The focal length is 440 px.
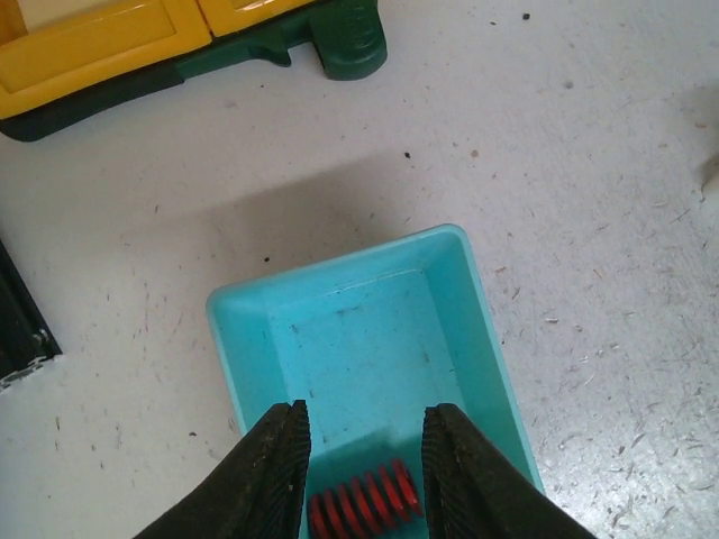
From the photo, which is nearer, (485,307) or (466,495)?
(466,495)

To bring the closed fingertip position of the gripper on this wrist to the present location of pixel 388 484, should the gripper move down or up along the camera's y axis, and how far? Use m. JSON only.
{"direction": "down", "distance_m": 0.067}

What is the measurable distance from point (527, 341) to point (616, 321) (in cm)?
5.2

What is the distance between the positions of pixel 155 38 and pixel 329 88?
0.304 feet

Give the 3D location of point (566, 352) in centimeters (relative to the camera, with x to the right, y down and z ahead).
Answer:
(11.2, 4.3, 24.3)

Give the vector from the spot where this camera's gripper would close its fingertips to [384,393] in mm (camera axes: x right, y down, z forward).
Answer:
(9, 30, 141)

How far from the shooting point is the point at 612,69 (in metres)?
0.257

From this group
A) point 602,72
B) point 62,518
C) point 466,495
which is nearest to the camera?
point 466,495

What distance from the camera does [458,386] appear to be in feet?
0.779

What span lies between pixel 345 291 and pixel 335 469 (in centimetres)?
9.6

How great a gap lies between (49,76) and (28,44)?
1.5 cm

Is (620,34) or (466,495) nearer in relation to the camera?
(466,495)

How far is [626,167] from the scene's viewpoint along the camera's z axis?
0.827 feet

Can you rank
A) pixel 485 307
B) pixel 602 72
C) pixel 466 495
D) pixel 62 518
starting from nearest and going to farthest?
1. pixel 466 495
2. pixel 485 307
3. pixel 62 518
4. pixel 602 72

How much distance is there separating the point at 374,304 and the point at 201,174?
0.123m

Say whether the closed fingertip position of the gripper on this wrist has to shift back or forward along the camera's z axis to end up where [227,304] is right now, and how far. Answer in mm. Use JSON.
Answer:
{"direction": "forward", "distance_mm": 89}

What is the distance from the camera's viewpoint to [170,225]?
0.246 metres

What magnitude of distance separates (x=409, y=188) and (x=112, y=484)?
0.230 meters

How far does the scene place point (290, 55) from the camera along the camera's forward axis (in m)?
0.255

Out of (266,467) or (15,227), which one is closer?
(266,467)

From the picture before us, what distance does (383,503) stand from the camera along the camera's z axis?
0.672 feet

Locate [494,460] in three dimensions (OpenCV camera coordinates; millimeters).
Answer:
(20, 29, 68)

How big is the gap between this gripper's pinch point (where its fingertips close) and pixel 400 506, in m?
0.132

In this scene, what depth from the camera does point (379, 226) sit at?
0.248 metres

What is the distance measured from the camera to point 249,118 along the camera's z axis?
0.827ft

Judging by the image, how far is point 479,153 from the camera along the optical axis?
0.252m

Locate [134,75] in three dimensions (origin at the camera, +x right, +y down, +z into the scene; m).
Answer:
(-0.126, -0.108, 0.234)
